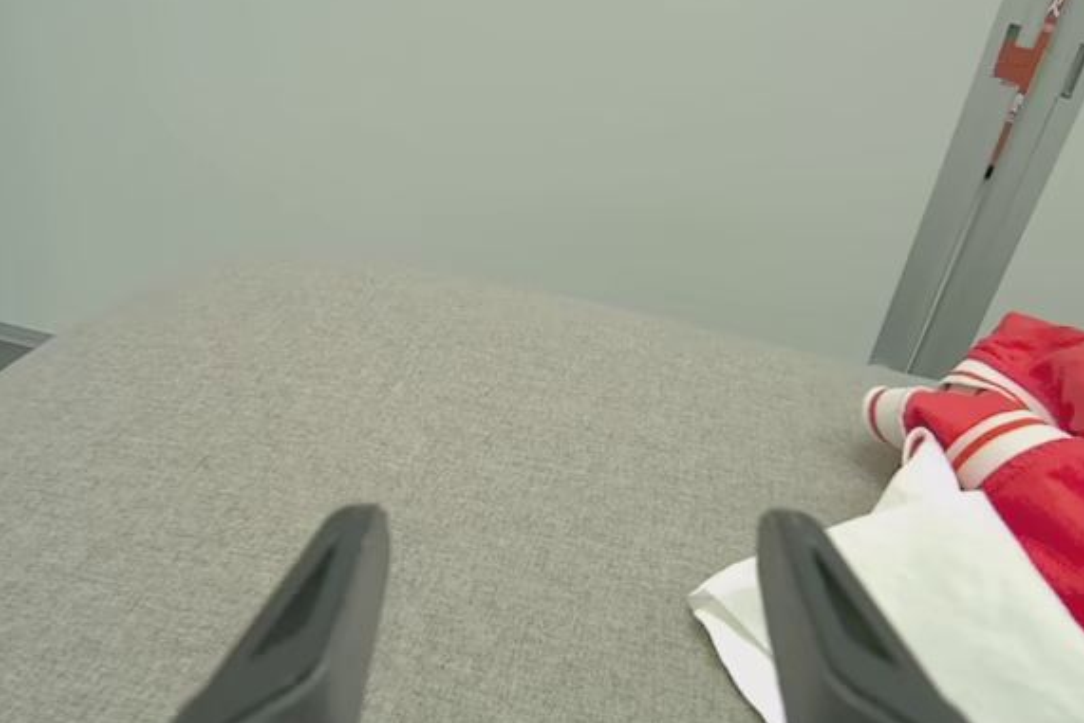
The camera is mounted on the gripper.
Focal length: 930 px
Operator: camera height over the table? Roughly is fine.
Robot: It's 19 centimetres up.
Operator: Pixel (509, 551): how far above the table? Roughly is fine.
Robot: Its height is 0 centimetres.
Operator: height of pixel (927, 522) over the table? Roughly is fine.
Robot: It's 4 centimetres up.
